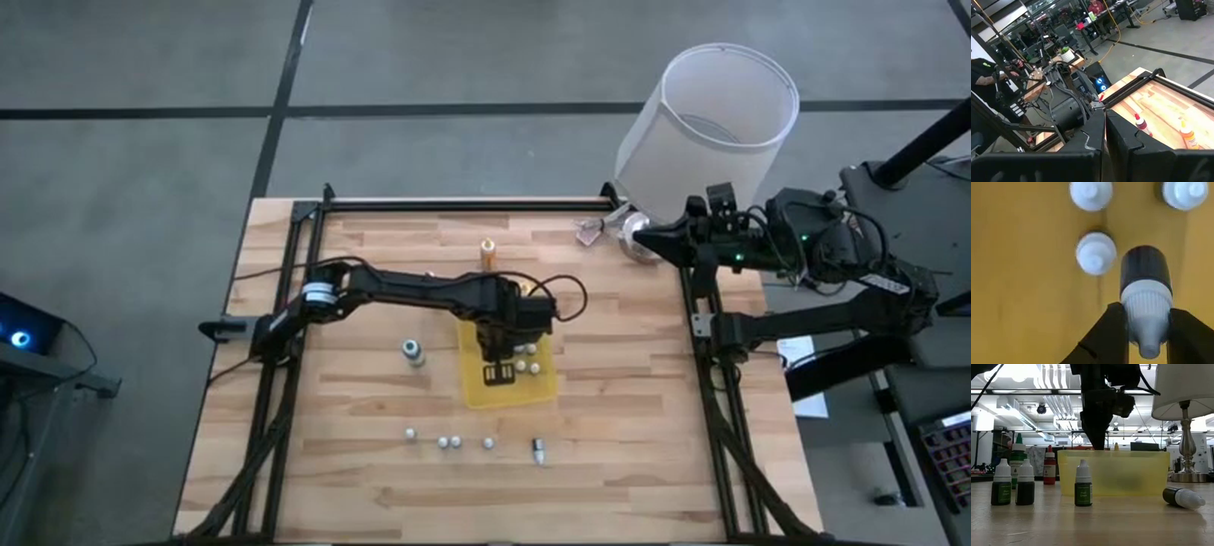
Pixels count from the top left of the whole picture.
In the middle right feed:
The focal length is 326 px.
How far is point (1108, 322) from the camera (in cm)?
9.0
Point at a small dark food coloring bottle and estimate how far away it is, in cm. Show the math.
Location: (1147, 265)
Edges: (1122, 304), (1172, 299)
Apparent size = √((1172 - 1122)² + (304 - 299)²) = 50 px
Actual size ≈ 1.6 cm
Distance = focal length × actual size / apparent size = 326 × 1.6 / 50 = 10.4 cm
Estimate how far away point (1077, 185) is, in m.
0.127
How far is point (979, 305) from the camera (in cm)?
18.0
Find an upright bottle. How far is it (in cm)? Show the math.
Location: (1097, 253)
Edges: (1076, 253), (1115, 253)
Apparent size = 1115 - 1076 = 39 px
Actual size ≈ 1.7 cm
Distance = focal length × actual size / apparent size = 326 × 1.7 / 39 = 14.2 cm
